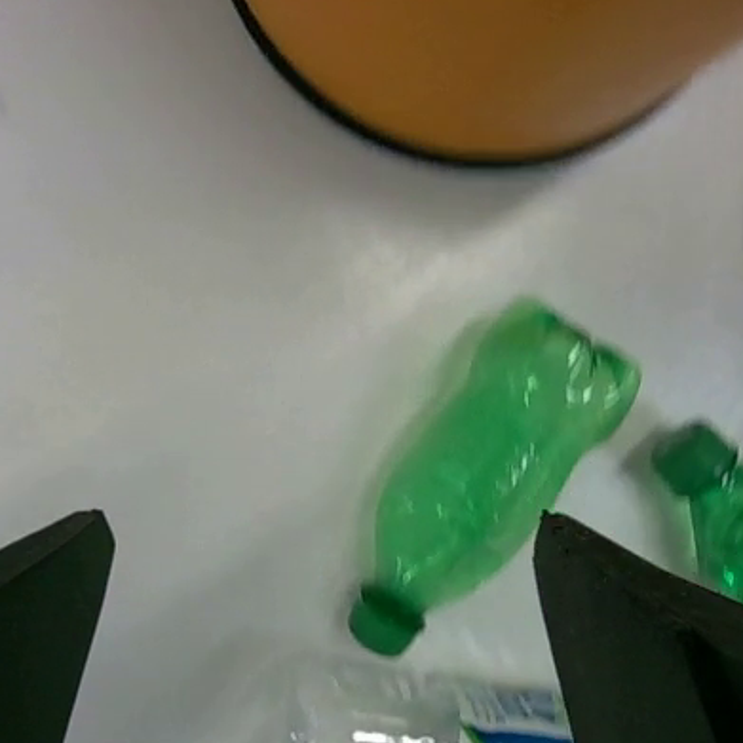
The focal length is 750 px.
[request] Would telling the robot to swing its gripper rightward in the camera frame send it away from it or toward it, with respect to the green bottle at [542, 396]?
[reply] Toward it.
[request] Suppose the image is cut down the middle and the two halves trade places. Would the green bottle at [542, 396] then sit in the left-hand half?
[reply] Yes.
